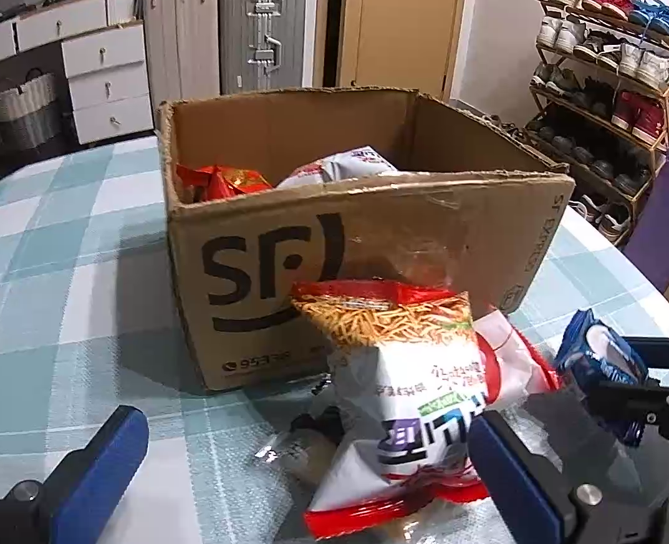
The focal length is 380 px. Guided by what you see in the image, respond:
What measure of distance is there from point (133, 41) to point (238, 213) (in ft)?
6.97

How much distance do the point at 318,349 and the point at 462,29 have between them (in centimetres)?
372.1

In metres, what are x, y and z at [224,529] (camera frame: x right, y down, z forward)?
(-0.055, 0.133, 0.161)

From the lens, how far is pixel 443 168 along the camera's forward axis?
13.15 inches

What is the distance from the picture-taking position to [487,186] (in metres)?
0.19

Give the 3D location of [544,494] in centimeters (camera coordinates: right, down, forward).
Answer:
(4.7, 4.6, 6.3)

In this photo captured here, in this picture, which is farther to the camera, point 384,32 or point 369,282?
point 384,32

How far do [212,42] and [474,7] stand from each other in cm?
246.0

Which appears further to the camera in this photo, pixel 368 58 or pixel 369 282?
pixel 368 58

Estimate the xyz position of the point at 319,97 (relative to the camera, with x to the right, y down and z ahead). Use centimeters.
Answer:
(-1.1, -14.8, 30.1)

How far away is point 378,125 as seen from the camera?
13.35 inches

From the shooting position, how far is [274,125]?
0.30 meters

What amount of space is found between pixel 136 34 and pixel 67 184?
175.4 cm

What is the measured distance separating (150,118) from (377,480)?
228.1cm

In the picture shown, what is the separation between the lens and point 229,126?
0.29 m

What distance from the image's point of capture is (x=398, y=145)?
35.7cm

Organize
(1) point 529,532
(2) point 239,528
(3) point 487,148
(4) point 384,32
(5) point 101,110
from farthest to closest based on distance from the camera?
1. (4) point 384,32
2. (5) point 101,110
3. (3) point 487,148
4. (2) point 239,528
5. (1) point 529,532

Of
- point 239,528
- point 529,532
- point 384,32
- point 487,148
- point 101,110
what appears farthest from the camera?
point 384,32

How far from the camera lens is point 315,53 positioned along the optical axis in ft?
8.89

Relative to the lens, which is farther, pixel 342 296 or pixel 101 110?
pixel 101 110

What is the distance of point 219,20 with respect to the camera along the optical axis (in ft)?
5.79

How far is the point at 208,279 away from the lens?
0.545 feet

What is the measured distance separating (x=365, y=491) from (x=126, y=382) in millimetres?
173
